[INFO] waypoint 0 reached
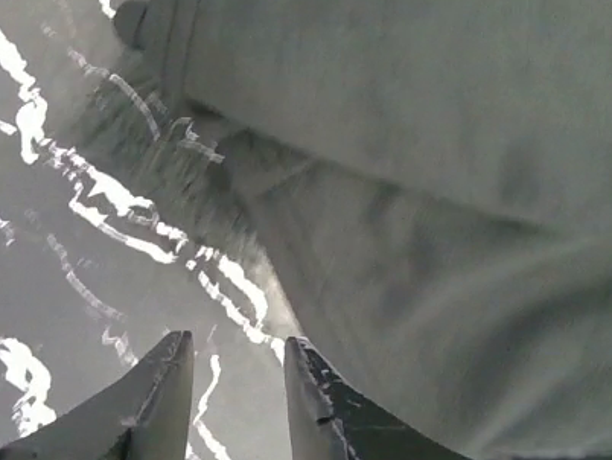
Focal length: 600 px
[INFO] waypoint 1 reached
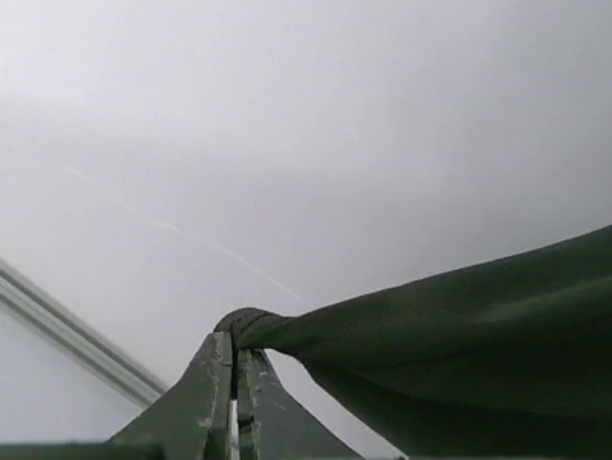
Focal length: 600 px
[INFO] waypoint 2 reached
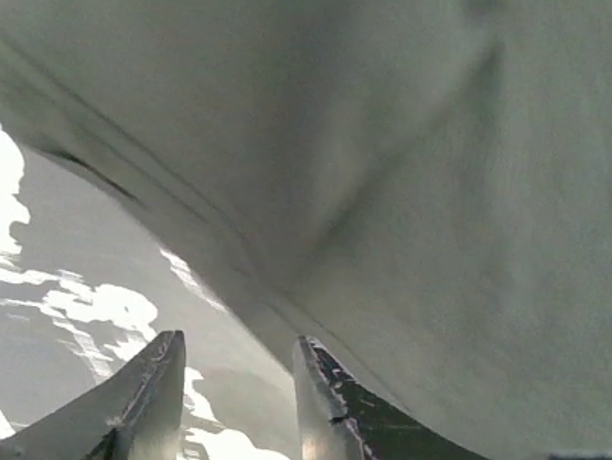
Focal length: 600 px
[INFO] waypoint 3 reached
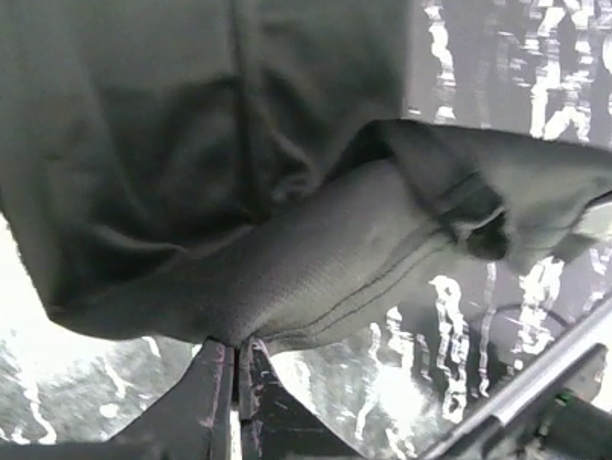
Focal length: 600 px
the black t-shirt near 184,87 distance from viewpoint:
0.25 m
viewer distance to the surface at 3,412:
0.23 m
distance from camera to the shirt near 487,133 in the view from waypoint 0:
0.21 m
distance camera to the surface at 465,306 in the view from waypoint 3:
0.45 m
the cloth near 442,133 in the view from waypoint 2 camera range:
0.17 m
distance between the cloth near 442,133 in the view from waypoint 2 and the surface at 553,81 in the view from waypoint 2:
0.03 m
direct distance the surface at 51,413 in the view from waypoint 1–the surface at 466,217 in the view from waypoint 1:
0.47 m
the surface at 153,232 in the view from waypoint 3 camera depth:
0.26 m
